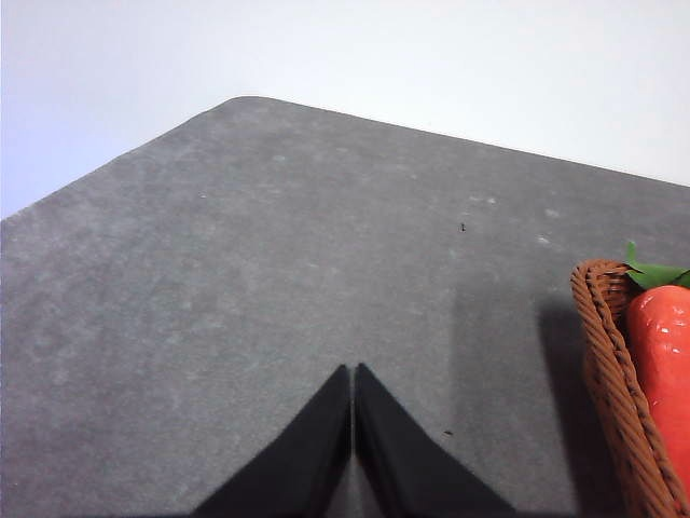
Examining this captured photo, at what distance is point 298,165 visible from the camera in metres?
0.554

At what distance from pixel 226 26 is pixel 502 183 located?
0.454 metres

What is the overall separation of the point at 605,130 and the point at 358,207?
42.1 cm

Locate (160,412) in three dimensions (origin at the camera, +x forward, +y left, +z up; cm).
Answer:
(25.3, 10.2, -7.9)

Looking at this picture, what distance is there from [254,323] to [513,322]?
0.189m

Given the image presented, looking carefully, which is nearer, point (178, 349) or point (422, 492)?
point (422, 492)

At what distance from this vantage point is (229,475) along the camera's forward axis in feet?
0.755

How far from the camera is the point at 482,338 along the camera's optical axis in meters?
0.345

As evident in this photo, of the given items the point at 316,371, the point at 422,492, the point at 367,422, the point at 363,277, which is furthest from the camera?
the point at 363,277

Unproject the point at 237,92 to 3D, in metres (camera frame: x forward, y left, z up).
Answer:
(0.756, 0.186, 0.255)

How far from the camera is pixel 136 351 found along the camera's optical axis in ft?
0.938

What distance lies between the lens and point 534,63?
665 millimetres

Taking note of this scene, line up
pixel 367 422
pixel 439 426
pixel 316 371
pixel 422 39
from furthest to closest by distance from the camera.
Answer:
1. pixel 422 39
2. pixel 316 371
3. pixel 439 426
4. pixel 367 422

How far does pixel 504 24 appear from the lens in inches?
25.53

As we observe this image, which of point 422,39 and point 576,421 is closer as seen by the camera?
point 576,421

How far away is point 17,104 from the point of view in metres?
0.806

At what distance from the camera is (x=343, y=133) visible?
67.9cm

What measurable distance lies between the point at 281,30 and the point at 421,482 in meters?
0.731

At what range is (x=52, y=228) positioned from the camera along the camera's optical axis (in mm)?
376

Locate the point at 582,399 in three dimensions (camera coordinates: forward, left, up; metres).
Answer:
(0.308, -0.140, -0.088)

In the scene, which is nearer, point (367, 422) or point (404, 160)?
point (367, 422)

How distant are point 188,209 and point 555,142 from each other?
531 mm

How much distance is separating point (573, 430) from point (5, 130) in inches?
37.95
